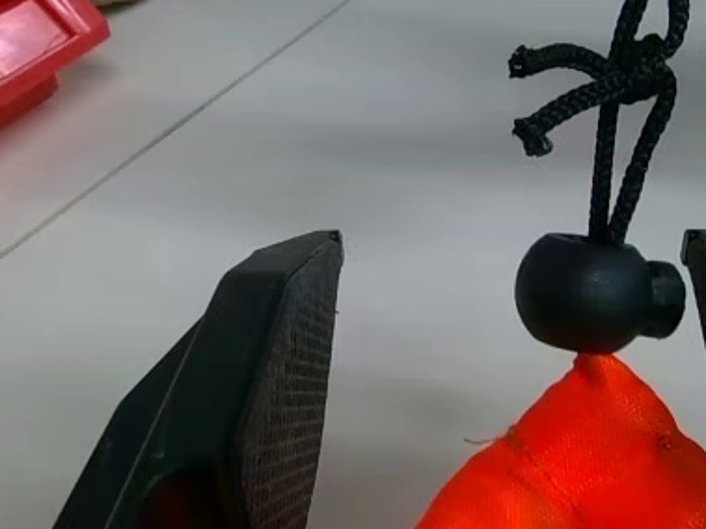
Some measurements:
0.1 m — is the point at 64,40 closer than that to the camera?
no
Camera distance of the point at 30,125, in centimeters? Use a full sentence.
The point at 30,125 sits 29.1 cm from the camera.
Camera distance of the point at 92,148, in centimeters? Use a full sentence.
The estimated depth of the point at 92,148 from the camera is 27.9 cm.
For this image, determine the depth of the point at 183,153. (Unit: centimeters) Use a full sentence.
Relative to the camera, the point at 183,153 sits at a depth of 27.4 cm.
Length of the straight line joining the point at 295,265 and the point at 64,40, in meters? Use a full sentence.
Going straight from the point at 295,265 to the point at 64,40 covers 0.230 m.
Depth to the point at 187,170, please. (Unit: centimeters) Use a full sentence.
From the viewpoint of this photo, the point at 187,170 is 26.6 cm away.
